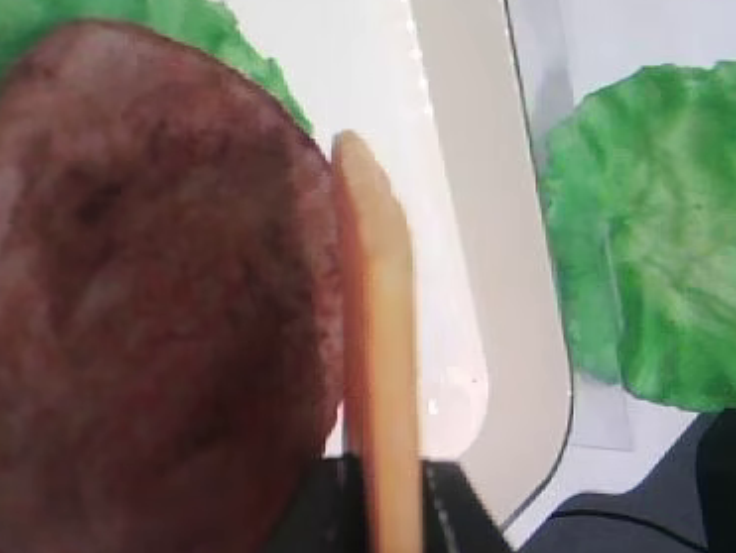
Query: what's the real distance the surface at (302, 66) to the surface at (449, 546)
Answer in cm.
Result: 16.4
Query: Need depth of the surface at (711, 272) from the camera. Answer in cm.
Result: 30.8
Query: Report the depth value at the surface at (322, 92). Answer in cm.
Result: 24.2
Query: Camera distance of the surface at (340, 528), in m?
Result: 0.097
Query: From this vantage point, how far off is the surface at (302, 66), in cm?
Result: 23.6
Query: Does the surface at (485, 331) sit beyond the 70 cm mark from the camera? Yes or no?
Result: no
